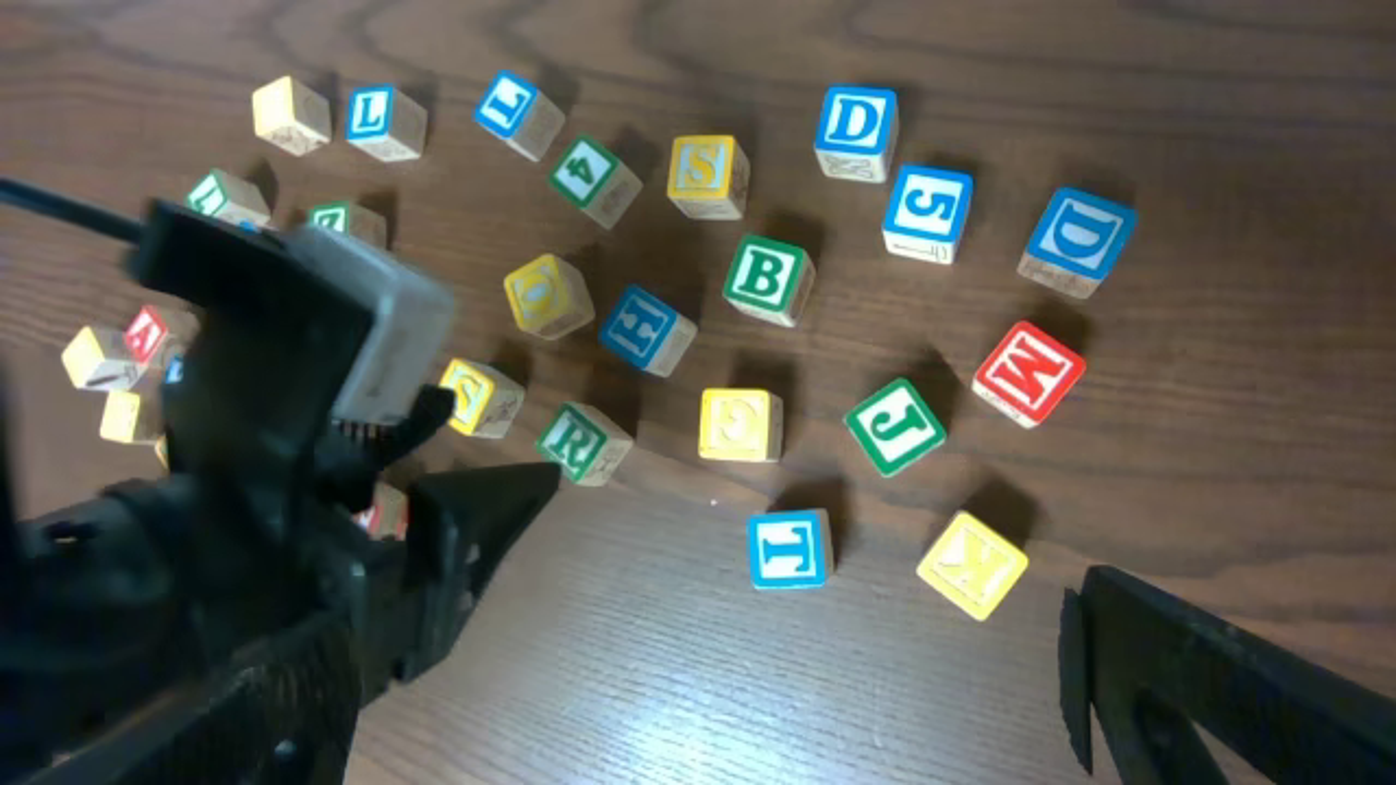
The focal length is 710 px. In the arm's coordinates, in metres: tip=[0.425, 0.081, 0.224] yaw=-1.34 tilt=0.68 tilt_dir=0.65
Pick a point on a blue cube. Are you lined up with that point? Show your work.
Blue cube: pixel (788, 535)
Where the gripper would land if lowered straight down: (856, 561)
Gap right in the picture ≈ -0.024 m
Gap up in the picture ≈ 0.012 m
Picture right, in the arm's axes = (cos(yaw), sin(yaw)) = (cos(-1.34), sin(-1.34)) = (0.229, -0.973)
Picture up, in the arm's axes = (-sin(yaw), cos(yaw)) = (0.973, 0.229)
Move = gap right × picture right + gap up × picture up = -0.024 × (0.229, -0.973) + 0.012 × (0.973, 0.229) = (0.006, 0.026) m
Target = tip + move = (0.425, 0.081) + (0.006, 0.026) = (0.431, 0.107) m
Length of the move = √(0.006² + 0.026²) = 0.027 m
Lined up (within 0.02 m)? 0.027 ≥ 0.02, so no
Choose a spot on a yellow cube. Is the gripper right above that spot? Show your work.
Yellow cube: pixel (971, 565)
Where the gripper would land if lowered straight down: (856, 561)
Gap right in the picture ≈ 0.046 m
Gap up in the picture ≈ 0.002 m
Picture right, in the arm's axes = (cos(yaw), sin(yaw)) = (cos(-1.34), sin(-1.34)) = (0.229, -0.973)
Picture up, in the arm's axes = (-sin(yaw), cos(yaw)) = (0.973, 0.229)
Move = gap right × picture right + gap up × picture up = 0.046 × (0.229, -0.973) + 0.002 × (0.973, 0.229) = (0.012, -0.044) m
Target = tip + move = (0.425, 0.081) + (0.012, -0.044) = (0.437, 0.037) m
Length of the move = √(0.012² + (-0.044)²) = 0.046 m
Lined up (within 0.02 m)? 0.046 ≥ 0.02, so no
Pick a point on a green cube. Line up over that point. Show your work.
Green cube: pixel (899, 432)
Where the gripper would land if lowered straight down: (856, 561)
Gap right in the picture ≈ 0.022 m
Gap up in the picture ≈ 0.052 m
Picture right, in the arm's axes = (cos(yaw), sin(yaw)) = (cos(-1.34), sin(-1.34)) = (0.229, -0.973)
Picture up, in the arm's axes = (-sin(yaw), cos(yaw)) = (0.973, 0.229)
Move = gap right × picture right + gap up × picture up = 0.022 × (0.229, -0.973) + 0.052 × (0.973, 0.229) = (0.056, -0.009) m
Target = tip + move = (0.425, 0.081) + (0.056, -0.009) = (0.481, 0.072) m
Length of the move = √(0.056² + (-0.009)²) = 0.057 m
Lined up already (within 0.02 m)? 0.057 ≥ 0.02, so no
